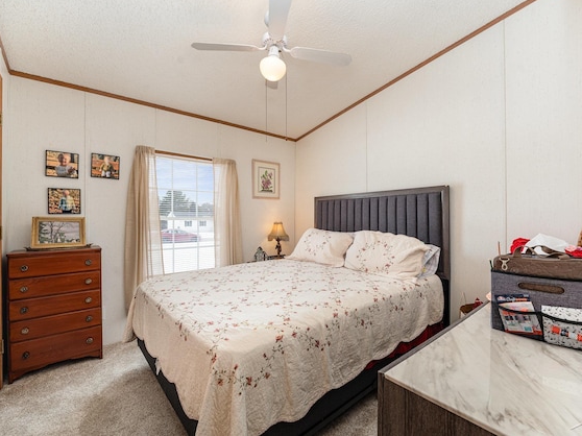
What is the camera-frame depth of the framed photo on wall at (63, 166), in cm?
265.4
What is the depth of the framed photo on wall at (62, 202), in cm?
266.2
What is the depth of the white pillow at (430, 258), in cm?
254.3
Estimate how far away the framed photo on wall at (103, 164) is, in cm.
287.5
